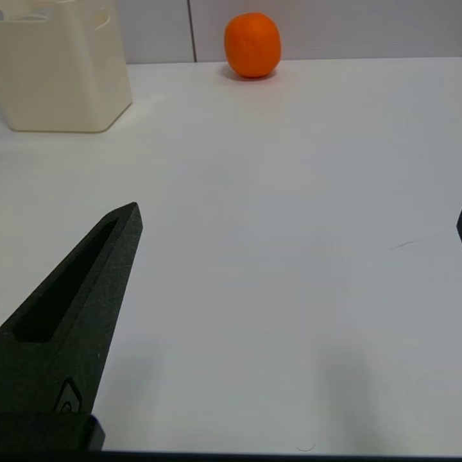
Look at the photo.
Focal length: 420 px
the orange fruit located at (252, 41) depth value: 19.7in.
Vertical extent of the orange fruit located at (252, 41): 2.8in.
